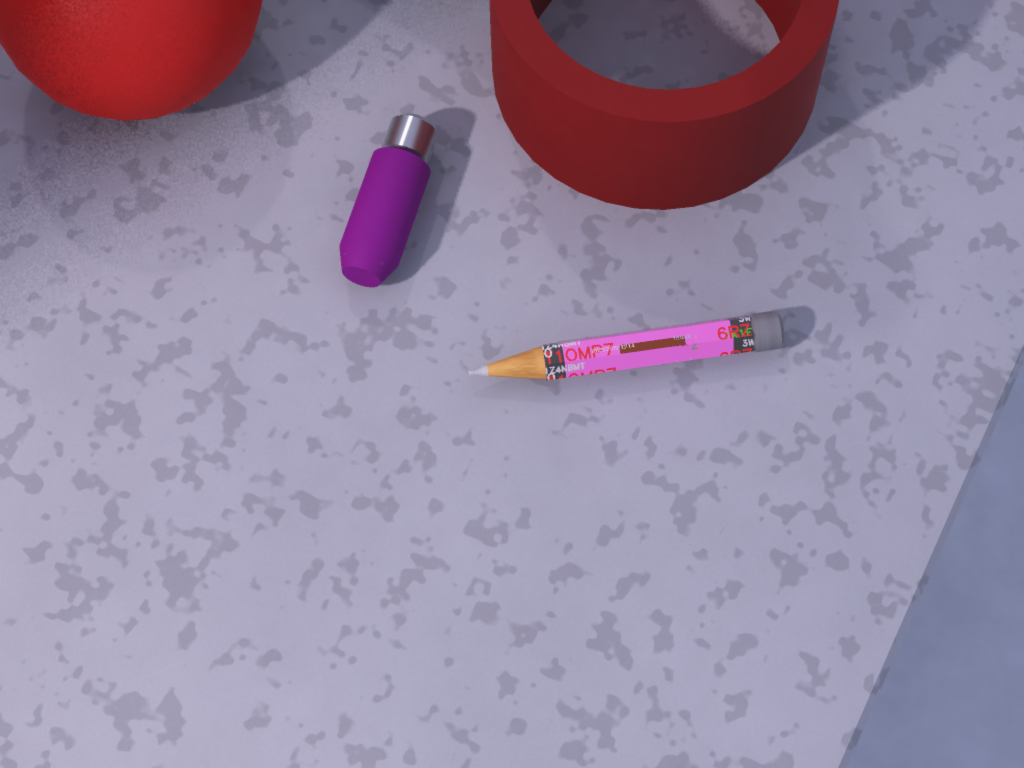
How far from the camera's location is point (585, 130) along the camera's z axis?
1.731 feet

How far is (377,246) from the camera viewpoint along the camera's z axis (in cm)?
53.5

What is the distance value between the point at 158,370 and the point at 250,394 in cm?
2.7

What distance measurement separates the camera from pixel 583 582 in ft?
1.69

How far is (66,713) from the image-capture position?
1.646 feet

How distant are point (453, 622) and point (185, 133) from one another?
167mm

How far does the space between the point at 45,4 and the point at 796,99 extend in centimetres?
20.2

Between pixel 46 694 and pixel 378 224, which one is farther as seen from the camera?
pixel 378 224

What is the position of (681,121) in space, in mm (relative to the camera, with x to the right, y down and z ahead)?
(44, -69, 514)

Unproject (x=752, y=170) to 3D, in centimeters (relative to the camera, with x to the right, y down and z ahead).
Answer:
(6.8, -6.0, 55.2)

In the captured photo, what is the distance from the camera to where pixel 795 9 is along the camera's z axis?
552 millimetres

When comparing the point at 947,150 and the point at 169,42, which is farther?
the point at 947,150

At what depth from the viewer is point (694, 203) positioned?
556 mm

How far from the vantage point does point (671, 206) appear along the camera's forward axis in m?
0.56

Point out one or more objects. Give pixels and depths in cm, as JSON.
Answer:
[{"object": "pencil", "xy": [643, 348], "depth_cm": 52.9}]

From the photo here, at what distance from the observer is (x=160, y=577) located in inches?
20.31

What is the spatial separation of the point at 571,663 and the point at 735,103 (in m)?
0.15
